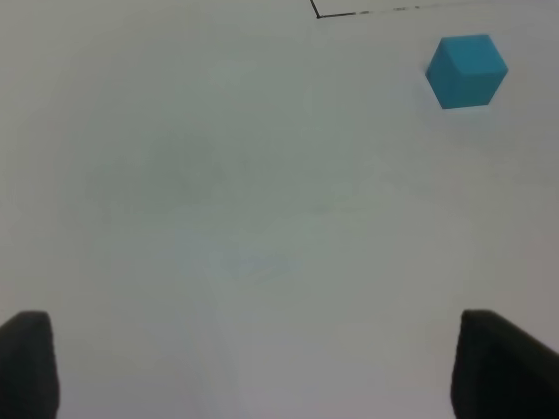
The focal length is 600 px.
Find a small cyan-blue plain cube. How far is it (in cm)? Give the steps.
Location: (466, 73)
Opposite edges: (426, 74), (506, 67)
Apparent size = sqrt((506 - 426)**2 + (74 - 67)**2) = 80 px
Actual size ~ 5.9 cm
Distance from the camera = focal length * actual size / apparent size = 600 * 5.9 / 80 = 44.2 cm
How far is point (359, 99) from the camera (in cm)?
46.5
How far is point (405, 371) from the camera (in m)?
0.344
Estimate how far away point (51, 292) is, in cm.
35.0
